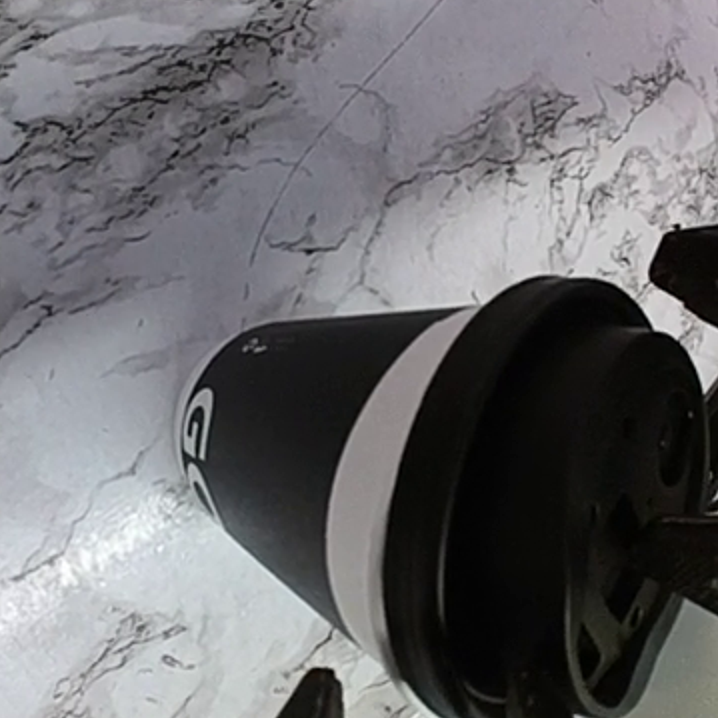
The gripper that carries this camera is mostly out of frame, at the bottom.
Getting the TCP in line with the cup near x=369, y=473 takes 0.9 cm to the left and 2.7 cm up.
The distance between the camera and the cup near x=369, y=473 comes out to 10.1 cm.
